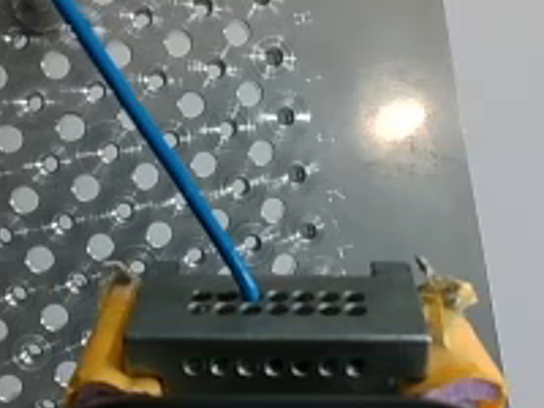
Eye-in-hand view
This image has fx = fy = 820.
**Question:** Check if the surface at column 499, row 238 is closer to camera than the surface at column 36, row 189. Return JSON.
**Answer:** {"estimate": false}

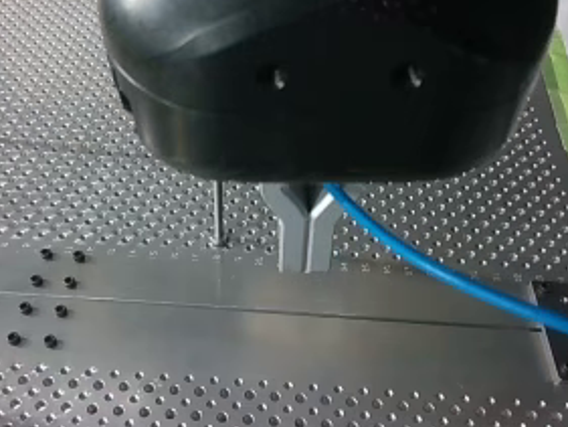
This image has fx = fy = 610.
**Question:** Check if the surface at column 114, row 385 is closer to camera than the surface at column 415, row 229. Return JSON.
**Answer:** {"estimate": true}

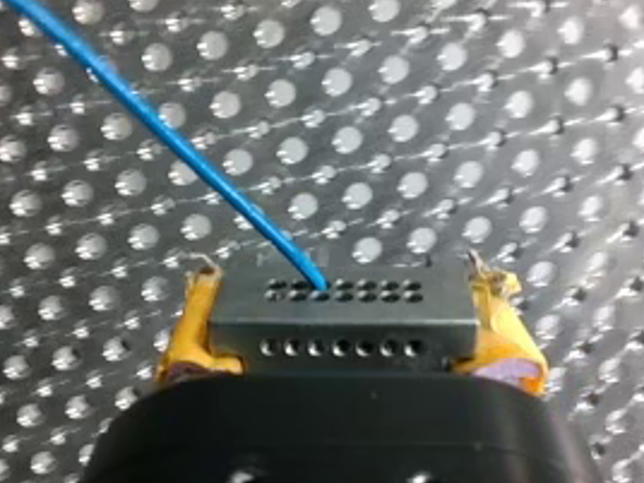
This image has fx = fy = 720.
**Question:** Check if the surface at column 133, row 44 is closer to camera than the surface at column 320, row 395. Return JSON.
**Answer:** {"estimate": false}

